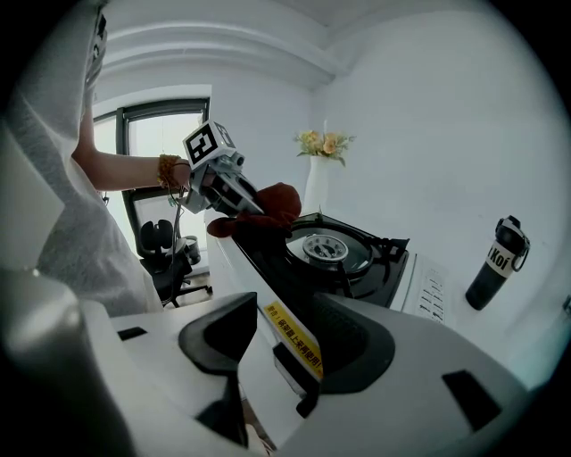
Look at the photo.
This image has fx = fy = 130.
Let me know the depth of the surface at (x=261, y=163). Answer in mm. ~1239 mm.
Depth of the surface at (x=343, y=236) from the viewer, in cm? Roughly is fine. ~24 cm.
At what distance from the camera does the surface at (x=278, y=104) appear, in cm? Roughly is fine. ~104 cm.
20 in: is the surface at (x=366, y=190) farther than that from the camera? Yes.
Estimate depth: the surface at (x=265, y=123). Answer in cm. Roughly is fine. ~107 cm.
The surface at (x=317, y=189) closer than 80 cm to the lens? Yes.
